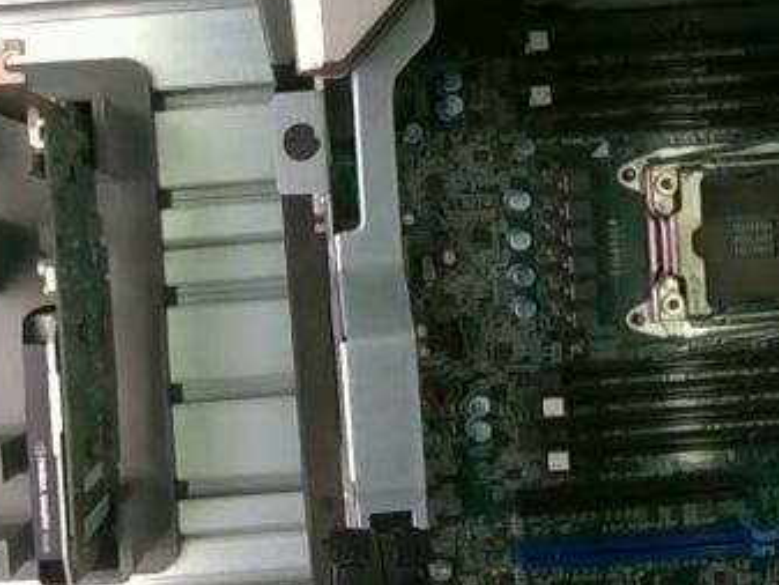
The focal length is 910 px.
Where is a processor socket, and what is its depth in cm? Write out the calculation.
Position in the image: (754, 225)
Endpoints: (745, 145), (757, 335)
Span in pixels = √((757 - 745)² + (335 - 145)²) = 190 px
True span ≈ 7.4 cm
Distance from the camera = focal length × true span / span in pixels = 910 × 7.4 / 190 = 35.4 cm
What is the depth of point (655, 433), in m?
0.354
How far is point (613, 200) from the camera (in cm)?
35.4
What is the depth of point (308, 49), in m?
0.212
